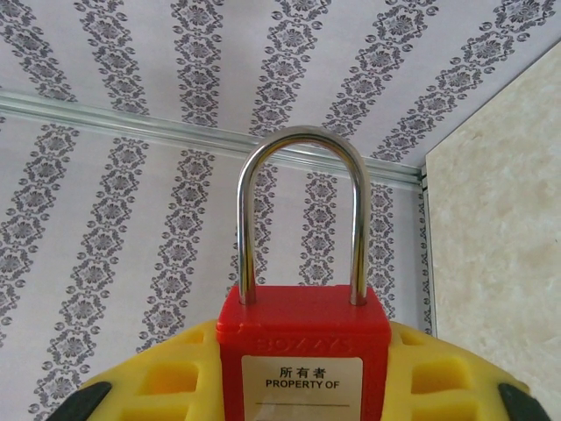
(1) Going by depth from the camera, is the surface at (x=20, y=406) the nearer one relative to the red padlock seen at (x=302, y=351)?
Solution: no
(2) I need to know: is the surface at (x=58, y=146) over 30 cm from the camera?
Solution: yes
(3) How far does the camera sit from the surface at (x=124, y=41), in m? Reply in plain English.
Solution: The z-distance from the camera to the surface at (x=124, y=41) is 0.524 m.
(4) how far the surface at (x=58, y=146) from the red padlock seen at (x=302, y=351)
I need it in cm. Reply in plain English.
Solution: A straight line from the surface at (x=58, y=146) to the red padlock seen at (x=302, y=351) would be 75.1 cm long.
